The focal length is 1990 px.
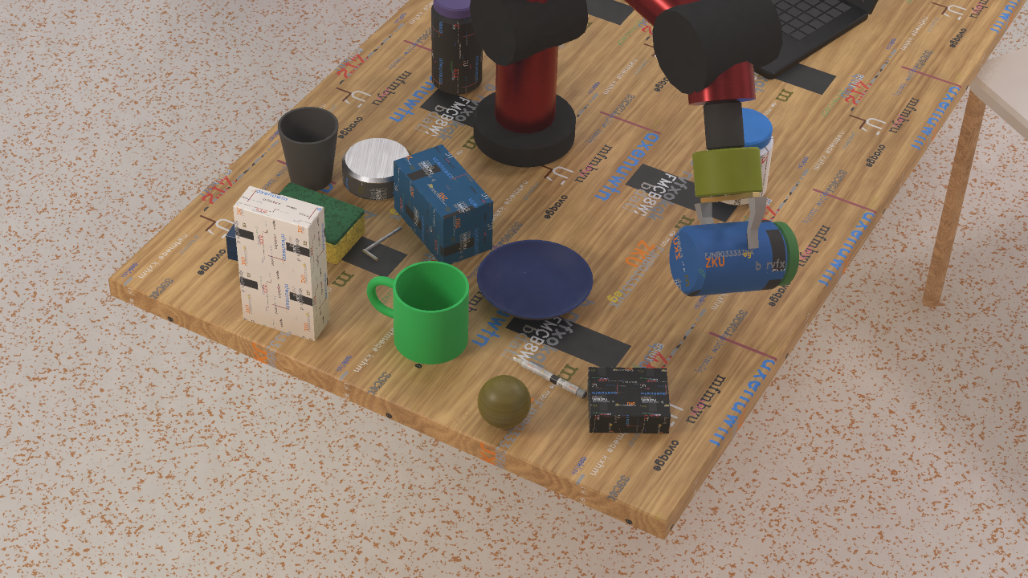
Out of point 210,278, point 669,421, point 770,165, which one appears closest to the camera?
point 669,421

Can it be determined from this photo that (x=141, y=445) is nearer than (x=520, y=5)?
No

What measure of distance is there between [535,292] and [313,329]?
25.9 cm

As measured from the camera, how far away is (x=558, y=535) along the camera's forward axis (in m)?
2.855

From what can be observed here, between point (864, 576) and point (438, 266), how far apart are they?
95.1cm

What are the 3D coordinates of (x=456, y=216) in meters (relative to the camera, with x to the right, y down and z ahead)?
(-0.065, -0.082, 2.261)

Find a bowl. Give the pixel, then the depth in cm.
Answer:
[535,279], 228.6 cm

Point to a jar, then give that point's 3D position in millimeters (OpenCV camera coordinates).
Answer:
(731, 258), at (232, -32, 2128)

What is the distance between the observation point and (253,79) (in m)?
3.626

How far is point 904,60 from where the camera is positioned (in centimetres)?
262.4

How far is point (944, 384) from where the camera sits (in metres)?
3.100

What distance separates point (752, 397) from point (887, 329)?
107.2cm

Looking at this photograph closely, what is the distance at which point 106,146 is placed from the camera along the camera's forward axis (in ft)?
11.400

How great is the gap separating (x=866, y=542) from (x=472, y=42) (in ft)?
3.113

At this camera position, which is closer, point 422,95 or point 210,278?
point 210,278

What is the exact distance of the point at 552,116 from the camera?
2.442 meters

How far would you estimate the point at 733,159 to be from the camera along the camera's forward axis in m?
2.135

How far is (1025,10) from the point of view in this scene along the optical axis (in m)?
3.852

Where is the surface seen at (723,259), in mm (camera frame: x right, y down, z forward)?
(223, -31, 2124)
